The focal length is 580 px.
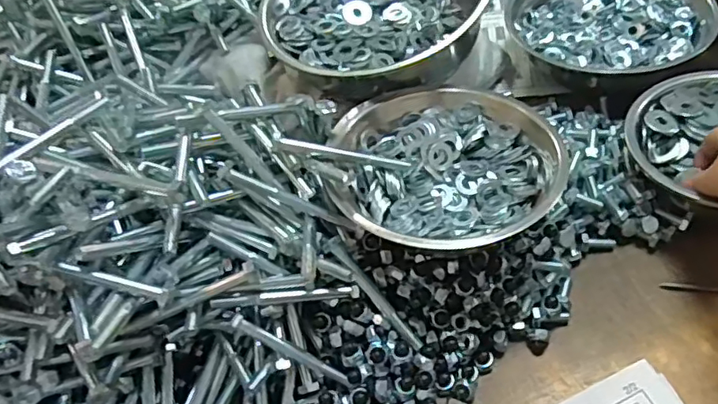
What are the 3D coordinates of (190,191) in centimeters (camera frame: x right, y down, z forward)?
(-12.0, -0.6, 45.0)

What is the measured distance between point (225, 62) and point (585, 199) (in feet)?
1.306

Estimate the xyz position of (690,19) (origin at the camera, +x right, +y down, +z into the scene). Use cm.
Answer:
(36.7, -20.2, 59.9)

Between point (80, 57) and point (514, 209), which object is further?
point (80, 57)

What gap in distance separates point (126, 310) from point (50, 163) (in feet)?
0.406

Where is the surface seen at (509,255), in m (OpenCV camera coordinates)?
(0.124, 0.044, 0.453)

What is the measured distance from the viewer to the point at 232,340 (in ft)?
1.516

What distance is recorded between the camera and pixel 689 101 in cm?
50.0

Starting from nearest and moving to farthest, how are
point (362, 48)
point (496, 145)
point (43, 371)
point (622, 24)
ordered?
point (43, 371), point (496, 145), point (362, 48), point (622, 24)

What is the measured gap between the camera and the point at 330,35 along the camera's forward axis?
0.566 meters

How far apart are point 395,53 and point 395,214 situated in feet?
0.631

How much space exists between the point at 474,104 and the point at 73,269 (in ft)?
1.080

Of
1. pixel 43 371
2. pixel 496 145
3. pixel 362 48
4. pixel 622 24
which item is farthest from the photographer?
pixel 622 24

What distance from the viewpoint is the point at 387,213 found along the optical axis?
0.438 meters

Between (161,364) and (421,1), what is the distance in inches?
16.54

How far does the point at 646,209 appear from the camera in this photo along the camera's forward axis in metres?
0.477

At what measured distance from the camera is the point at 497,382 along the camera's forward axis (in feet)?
1.403

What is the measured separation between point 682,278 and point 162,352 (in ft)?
1.388

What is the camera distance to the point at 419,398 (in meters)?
0.420

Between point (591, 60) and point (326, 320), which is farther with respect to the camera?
point (591, 60)

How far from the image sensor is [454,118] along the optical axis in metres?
0.499

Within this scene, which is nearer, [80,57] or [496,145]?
[496,145]

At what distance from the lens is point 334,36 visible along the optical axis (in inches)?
22.21
